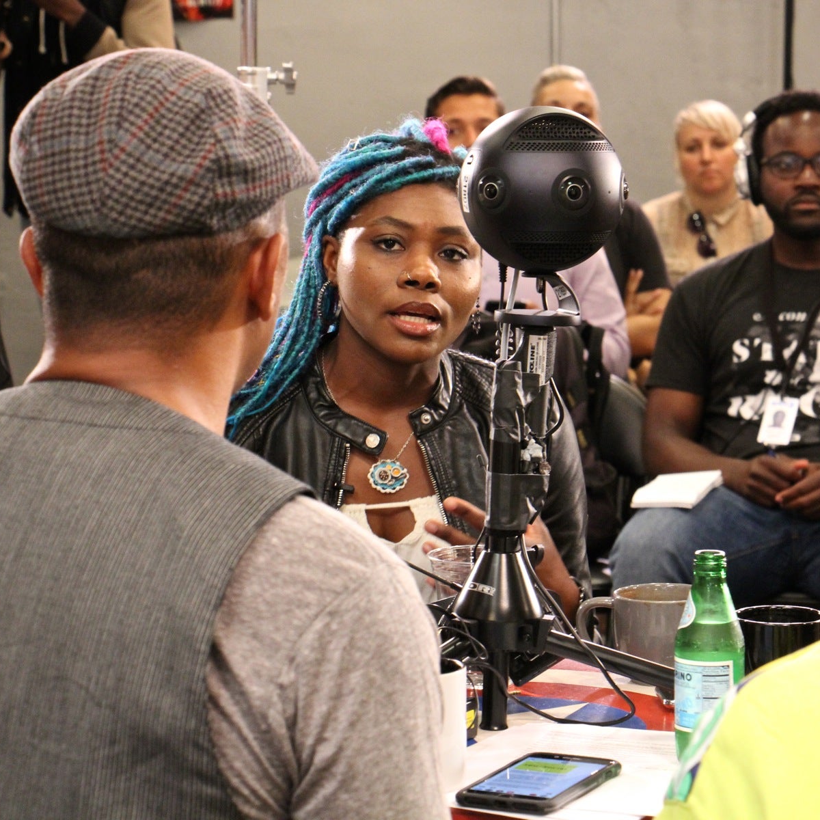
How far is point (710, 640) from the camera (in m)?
2.540
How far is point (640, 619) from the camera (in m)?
2.727
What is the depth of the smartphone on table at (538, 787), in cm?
245.3
